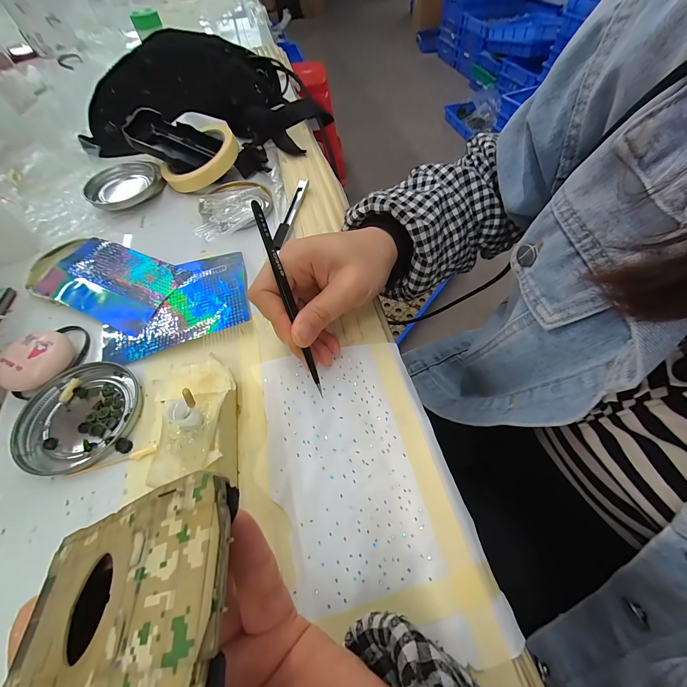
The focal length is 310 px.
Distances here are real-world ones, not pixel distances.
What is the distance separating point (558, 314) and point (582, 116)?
12.8 cm

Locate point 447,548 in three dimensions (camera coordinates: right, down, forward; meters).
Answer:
(0.057, 0.112, 0.168)

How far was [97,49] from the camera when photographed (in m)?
0.76

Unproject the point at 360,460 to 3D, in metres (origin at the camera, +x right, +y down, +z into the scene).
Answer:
(0.011, 0.075, 0.196)

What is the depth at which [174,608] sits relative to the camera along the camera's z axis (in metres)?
0.07

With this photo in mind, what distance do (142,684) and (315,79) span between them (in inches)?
72.77

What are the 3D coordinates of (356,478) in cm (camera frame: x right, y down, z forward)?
(0.8, 8.4, 19.0)

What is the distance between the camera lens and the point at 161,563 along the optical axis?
7.6cm

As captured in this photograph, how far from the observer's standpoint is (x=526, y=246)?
230mm

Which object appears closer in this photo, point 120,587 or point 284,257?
point 120,587

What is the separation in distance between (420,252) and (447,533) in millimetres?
193

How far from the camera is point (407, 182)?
290 mm

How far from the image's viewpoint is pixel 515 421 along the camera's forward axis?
0.817ft

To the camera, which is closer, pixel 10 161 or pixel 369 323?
pixel 369 323

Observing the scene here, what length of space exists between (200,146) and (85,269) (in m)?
0.21

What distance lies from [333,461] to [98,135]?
0.57 metres

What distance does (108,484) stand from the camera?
194mm

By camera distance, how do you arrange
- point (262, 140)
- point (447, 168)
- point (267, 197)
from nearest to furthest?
point (447, 168)
point (267, 197)
point (262, 140)

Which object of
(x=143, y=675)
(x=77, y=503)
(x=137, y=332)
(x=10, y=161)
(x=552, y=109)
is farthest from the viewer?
(x=10, y=161)

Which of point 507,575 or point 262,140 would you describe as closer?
point 507,575

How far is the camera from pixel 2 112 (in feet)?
1.44

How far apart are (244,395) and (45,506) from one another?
133mm

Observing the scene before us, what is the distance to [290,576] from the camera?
0.17 metres
